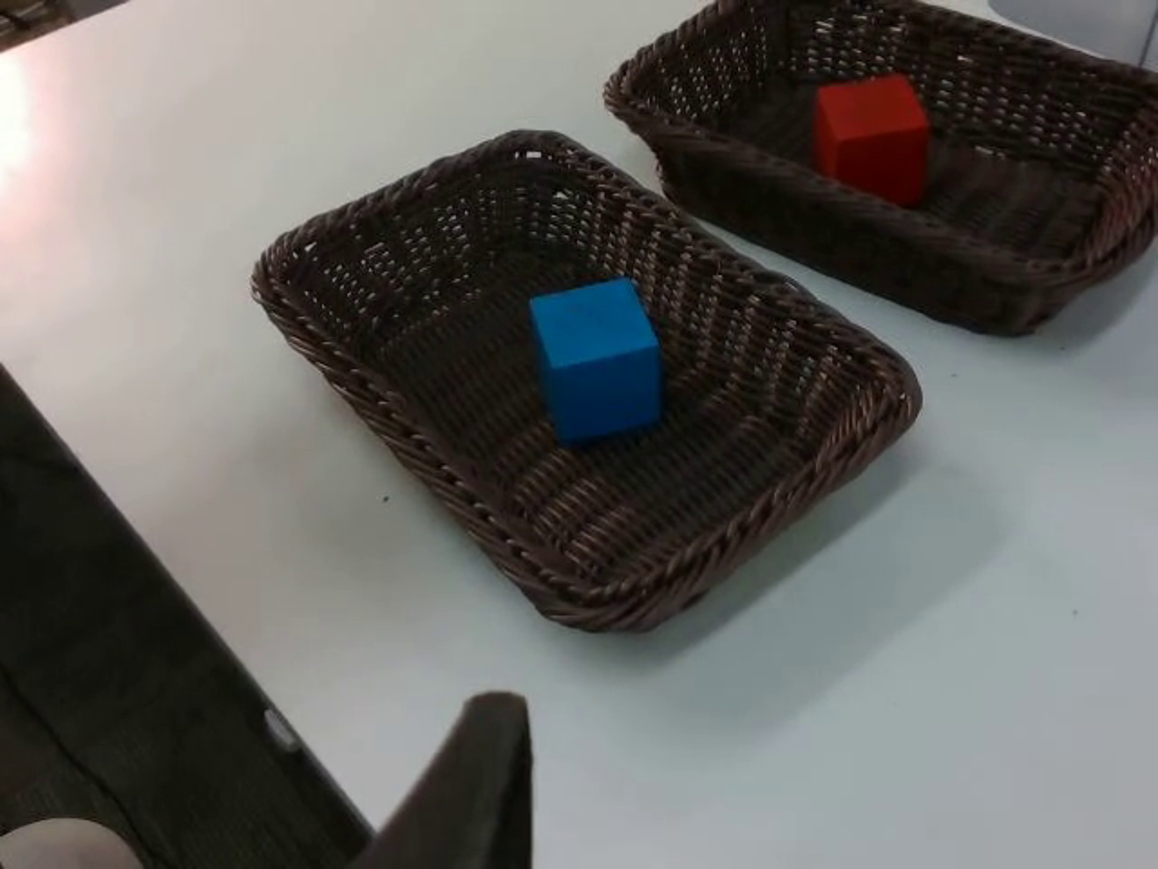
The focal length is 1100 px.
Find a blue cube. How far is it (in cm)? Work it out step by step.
Location: (601, 370)
Edges: (582, 286), (616, 431)
Size in pixels = √((616 - 582)² + (431 - 286)²) = 149 px
Actual size ≈ 6.9 cm
Depth = focal length × actual size / size in pixels = 1100 × 6.9 / 149 = 50.9 cm
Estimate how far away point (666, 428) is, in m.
0.519
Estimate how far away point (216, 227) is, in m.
0.669
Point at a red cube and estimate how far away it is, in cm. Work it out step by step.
Location: (871, 122)
Edges: (815, 140), (927, 140)
Size in pixels = 927 - 815 = 112 px
Actual size ≈ 5.9 cm
Depth = focal length × actual size / size in pixels = 1100 × 5.9 / 112 = 57.9 cm
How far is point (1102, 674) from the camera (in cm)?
43.5
